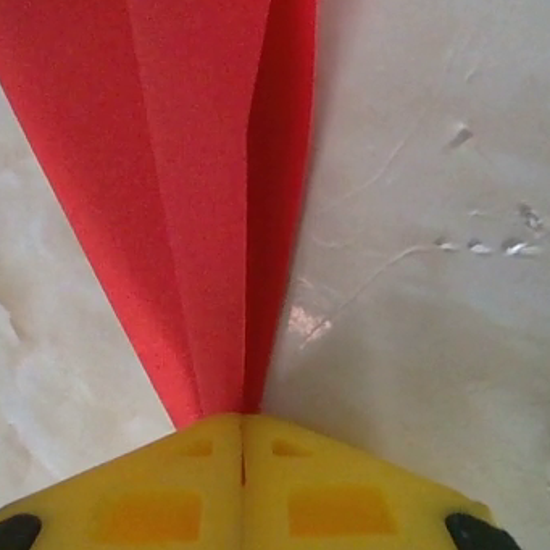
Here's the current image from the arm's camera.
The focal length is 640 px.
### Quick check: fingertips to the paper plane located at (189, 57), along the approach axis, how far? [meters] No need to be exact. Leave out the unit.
0.02

